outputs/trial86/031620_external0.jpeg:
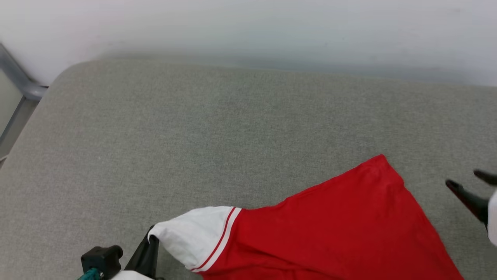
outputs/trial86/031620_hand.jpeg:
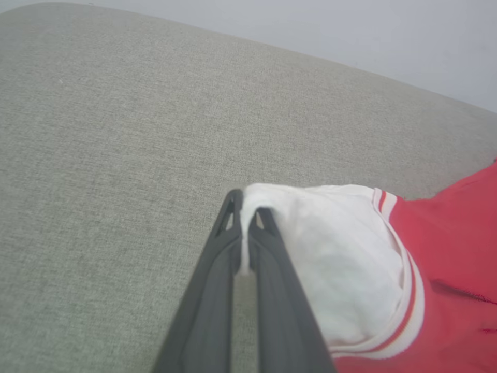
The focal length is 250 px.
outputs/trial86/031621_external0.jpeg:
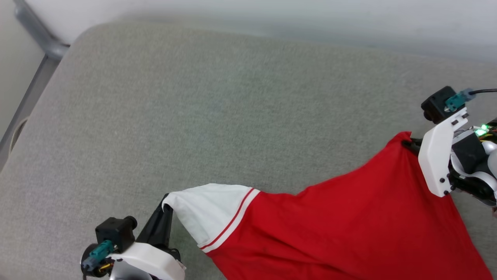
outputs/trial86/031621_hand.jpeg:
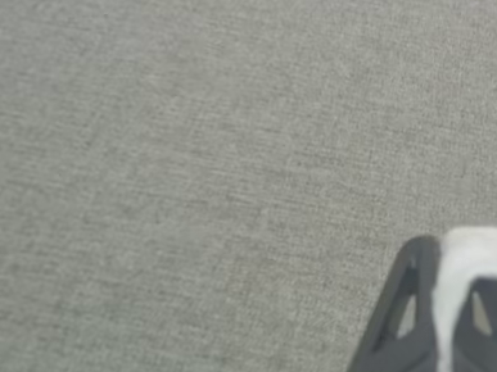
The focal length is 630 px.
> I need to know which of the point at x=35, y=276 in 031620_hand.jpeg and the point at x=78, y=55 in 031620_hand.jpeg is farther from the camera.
I'd go with the point at x=78, y=55 in 031620_hand.jpeg.
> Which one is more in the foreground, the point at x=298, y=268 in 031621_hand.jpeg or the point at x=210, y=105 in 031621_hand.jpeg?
The point at x=298, y=268 in 031621_hand.jpeg is nearer the lens.
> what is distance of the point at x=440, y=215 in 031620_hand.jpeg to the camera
Around 206 millimetres.
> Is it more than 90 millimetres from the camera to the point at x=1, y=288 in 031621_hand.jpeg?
yes
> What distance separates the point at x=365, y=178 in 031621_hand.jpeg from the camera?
Looks like 199 millimetres.
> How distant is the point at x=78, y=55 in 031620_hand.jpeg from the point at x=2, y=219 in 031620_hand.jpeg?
approx 201 millimetres
